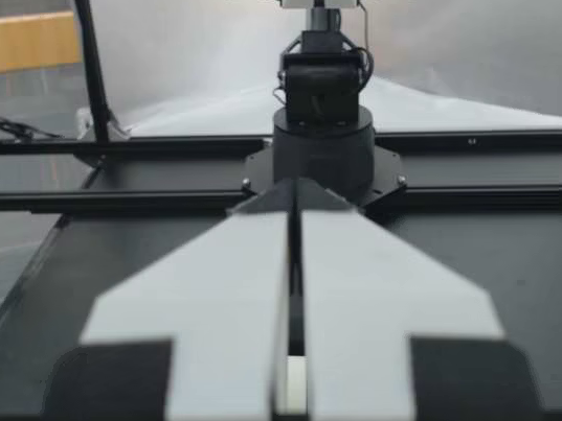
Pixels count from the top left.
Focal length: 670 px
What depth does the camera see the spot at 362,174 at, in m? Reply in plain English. From where the picture was taken, the spot at 362,174 is about 0.729 m away.
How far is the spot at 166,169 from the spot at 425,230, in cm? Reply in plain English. The spot at 425,230 lies at a distance from the spot at 166,169 of about 36.3 cm.
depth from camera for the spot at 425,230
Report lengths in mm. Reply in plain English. The spot at 425,230 has a depth from the camera of 743 mm.
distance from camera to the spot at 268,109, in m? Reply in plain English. In this image, the depth of the spot at 268,109 is roughly 1.101 m.
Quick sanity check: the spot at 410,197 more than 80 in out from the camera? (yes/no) no
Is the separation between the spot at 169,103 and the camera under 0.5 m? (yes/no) no
